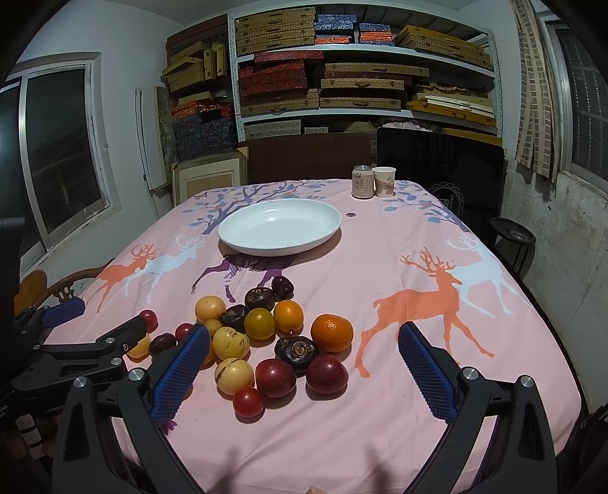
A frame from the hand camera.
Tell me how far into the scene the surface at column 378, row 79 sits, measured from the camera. approx. 1.087 metres
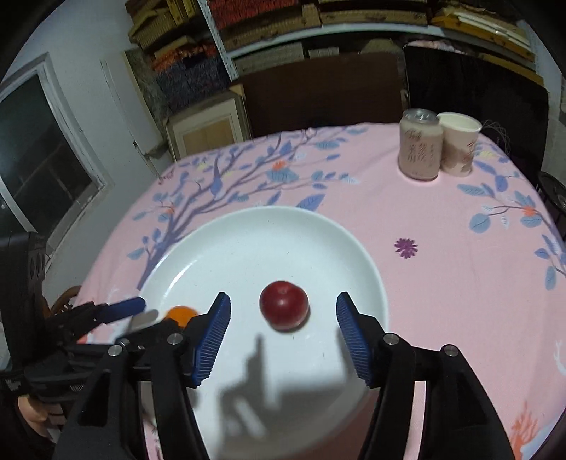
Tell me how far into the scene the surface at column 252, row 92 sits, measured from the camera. approx. 0.986 metres
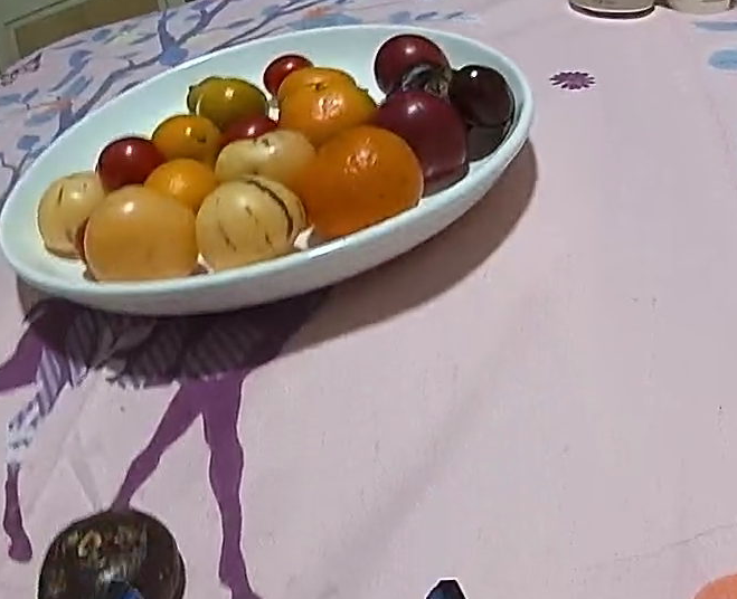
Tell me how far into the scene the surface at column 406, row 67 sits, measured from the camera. approx. 0.329 metres
